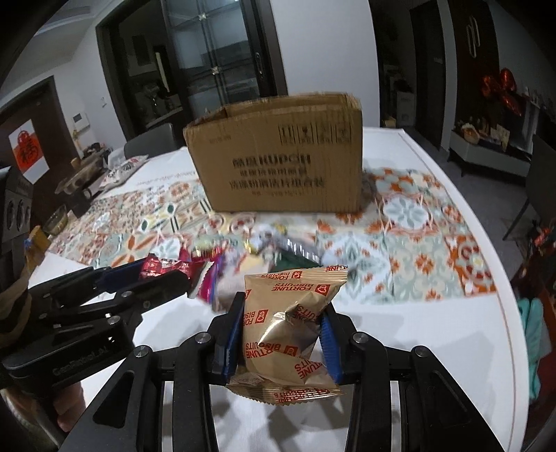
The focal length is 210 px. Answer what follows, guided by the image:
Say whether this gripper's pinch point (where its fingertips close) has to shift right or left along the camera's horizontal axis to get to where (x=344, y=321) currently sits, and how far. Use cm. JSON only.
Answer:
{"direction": "right", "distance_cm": 2.8}

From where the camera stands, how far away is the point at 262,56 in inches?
40.72

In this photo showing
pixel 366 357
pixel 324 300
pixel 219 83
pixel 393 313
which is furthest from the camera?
pixel 219 83

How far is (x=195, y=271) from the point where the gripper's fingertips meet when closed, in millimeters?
63

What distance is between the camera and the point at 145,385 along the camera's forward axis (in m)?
0.049

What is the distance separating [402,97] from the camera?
2346 millimetres

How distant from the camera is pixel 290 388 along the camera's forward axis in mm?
83

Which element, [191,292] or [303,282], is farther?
[191,292]

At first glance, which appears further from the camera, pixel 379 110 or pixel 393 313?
pixel 379 110

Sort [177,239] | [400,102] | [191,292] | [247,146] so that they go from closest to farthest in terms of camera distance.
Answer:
[191,292], [247,146], [177,239], [400,102]

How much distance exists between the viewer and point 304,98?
1.000ft

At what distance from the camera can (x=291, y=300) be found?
9.3cm

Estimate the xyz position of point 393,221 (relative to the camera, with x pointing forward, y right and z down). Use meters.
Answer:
(0.271, 0.157, -0.025)

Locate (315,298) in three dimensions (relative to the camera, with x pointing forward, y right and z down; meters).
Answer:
(0.094, 0.016, 0.027)

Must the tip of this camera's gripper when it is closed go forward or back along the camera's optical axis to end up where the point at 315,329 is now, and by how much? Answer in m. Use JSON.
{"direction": "back", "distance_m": 0.033}

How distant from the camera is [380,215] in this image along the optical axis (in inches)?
11.20

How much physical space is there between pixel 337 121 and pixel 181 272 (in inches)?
8.17

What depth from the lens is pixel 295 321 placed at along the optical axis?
8.9 cm

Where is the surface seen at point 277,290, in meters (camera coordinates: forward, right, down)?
(0.103, -0.002, 0.025)

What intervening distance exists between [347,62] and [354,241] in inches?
51.42

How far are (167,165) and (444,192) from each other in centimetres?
77.8

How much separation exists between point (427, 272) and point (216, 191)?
310 mm

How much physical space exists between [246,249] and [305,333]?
0.647 ft

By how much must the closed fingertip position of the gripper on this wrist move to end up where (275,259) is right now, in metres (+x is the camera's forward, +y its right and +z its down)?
(0.129, -0.008, -0.012)

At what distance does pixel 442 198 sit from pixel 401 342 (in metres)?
0.270

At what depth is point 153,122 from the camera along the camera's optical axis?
1.794 metres

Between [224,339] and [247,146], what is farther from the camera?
[247,146]
